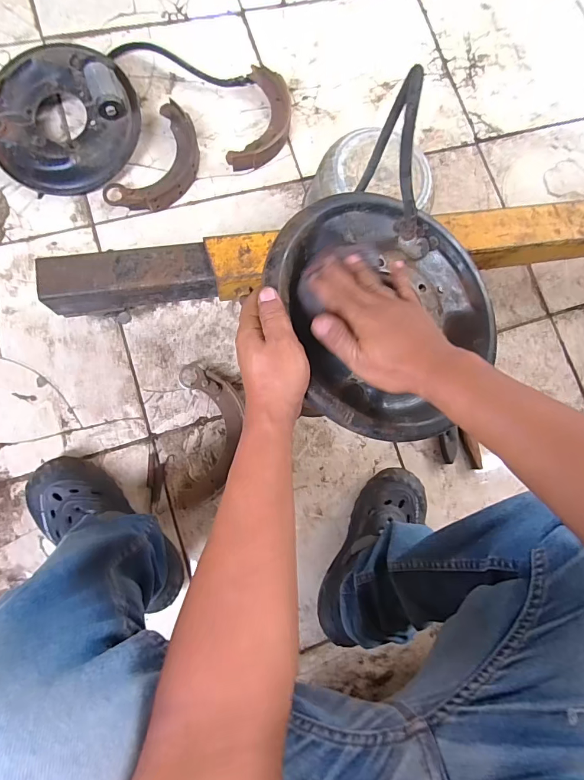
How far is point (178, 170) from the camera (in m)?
0.715
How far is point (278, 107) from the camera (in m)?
0.746
